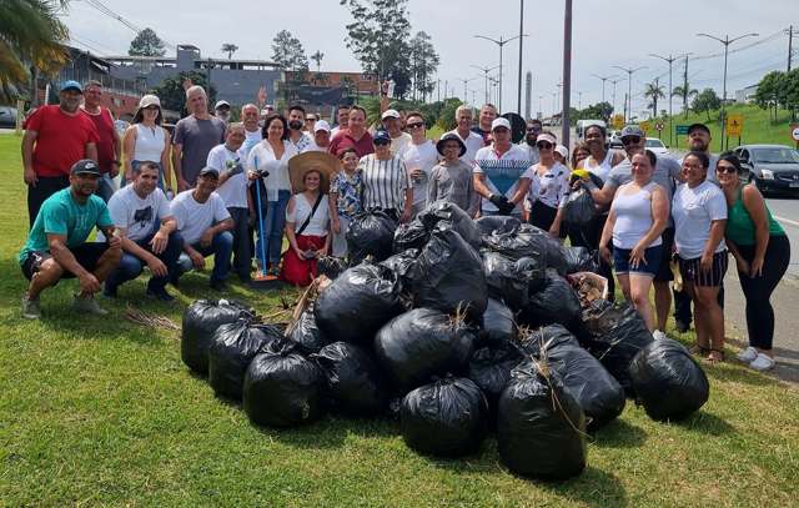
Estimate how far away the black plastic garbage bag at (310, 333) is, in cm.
471.1
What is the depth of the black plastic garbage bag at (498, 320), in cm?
453.9
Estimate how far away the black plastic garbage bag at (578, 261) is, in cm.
641.0
